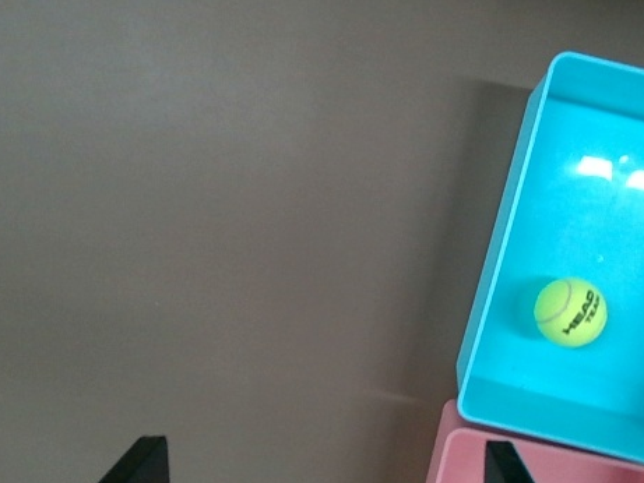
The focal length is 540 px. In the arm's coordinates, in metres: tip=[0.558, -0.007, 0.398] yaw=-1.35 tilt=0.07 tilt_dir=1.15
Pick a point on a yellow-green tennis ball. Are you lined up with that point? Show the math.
Yellow-green tennis ball: pixel (569, 309)
Where the gripper would land: (373, 284)
Error right in the image ≈ 0.180 m
Error up in the image ≈ -0.017 m
Image right, in the arm's axes = (cos(yaw), sin(yaw)) = (cos(-1.35), sin(-1.35)) = (0.219, -0.976)
Image up, in the arm's axes = (-sin(yaw), cos(yaw)) = (0.976, 0.219)
Move = error right × image right + error up × image up = 0.180 × (0.219, -0.976) + (-0.017) × (0.976, 0.219) = (0.023, -0.179) m
New position = tip + move = (0.558, -0.007) + (0.023, -0.179) = (0.581, -0.186) m
Length of the move = √(0.023² + (-0.179)²) = 0.180 m
Lined up (within 0.02 m)? 0.180 ≥ 0.02, so no
